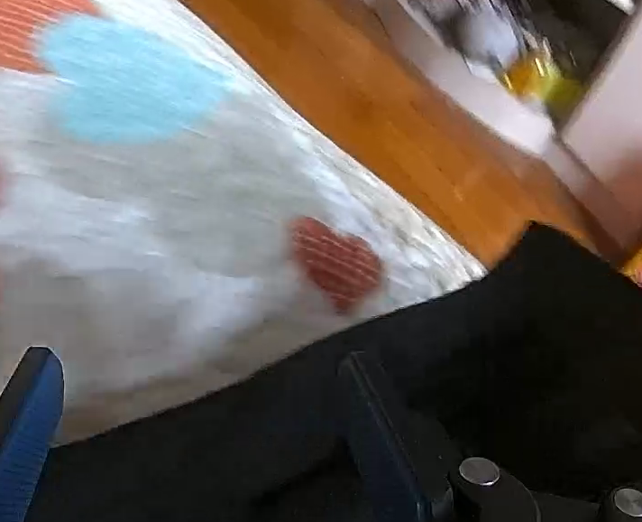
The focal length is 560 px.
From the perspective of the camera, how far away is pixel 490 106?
1194 mm

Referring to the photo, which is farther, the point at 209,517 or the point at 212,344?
the point at 212,344

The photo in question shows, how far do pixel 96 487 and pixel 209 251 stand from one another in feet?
0.30

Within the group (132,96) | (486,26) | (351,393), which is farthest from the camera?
(486,26)

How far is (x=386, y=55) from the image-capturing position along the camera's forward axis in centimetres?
129.4

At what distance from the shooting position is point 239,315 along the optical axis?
7.20 inches

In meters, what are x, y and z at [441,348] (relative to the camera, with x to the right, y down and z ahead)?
(0.040, 0.028, 0.179)

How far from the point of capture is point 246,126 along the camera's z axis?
0.24 m

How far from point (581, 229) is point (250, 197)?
1118mm

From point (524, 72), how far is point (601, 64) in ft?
0.60

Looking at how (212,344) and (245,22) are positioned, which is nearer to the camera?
(212,344)

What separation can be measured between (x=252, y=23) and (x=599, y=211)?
0.91m

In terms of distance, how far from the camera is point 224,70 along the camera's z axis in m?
0.27

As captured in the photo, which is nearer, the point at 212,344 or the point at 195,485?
the point at 195,485

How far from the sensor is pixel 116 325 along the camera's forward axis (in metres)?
0.17

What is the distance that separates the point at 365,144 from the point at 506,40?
414 millimetres

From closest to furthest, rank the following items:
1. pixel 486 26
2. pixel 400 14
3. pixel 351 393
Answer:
1. pixel 351 393
2. pixel 486 26
3. pixel 400 14

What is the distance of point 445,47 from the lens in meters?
1.20

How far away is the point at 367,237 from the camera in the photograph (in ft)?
0.77

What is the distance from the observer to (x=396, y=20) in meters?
1.30

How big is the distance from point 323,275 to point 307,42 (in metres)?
1.15

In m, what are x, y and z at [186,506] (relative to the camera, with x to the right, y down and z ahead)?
(-0.032, 0.063, 0.130)

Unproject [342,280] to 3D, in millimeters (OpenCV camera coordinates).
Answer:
(8, 7, 209)
